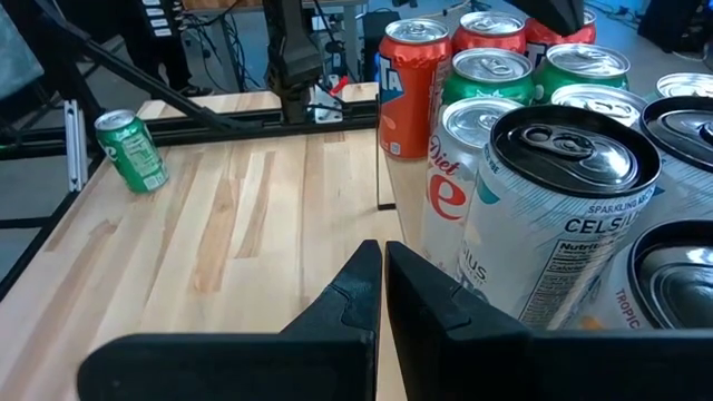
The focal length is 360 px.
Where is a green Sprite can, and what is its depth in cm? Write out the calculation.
Pixel: (491, 72)
Opposite edges: (449, 77), (529, 76)
Size in the image = sqrt((529 - 449)^2 + (77 - 76)^2) = 80 px
Real size ≈ 5.5 cm
Depth = focal length * real size / size in the image = 360 * 5.5 / 80 = 24.8 cm
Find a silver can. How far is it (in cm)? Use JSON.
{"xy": [459, 138], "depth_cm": 19.3}
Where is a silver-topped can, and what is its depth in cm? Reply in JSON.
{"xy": [568, 167], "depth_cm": 12.0}
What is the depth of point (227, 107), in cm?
77.0
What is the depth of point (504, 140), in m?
0.131
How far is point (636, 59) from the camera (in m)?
2.793
